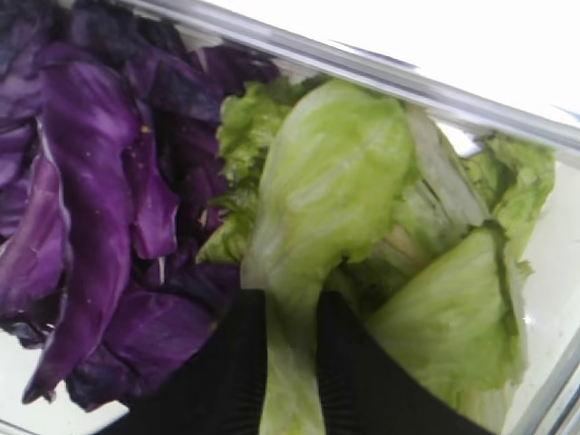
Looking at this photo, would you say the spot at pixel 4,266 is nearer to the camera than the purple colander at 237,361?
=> purple colander not found
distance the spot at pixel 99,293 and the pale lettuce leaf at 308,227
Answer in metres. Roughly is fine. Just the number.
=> 0.07
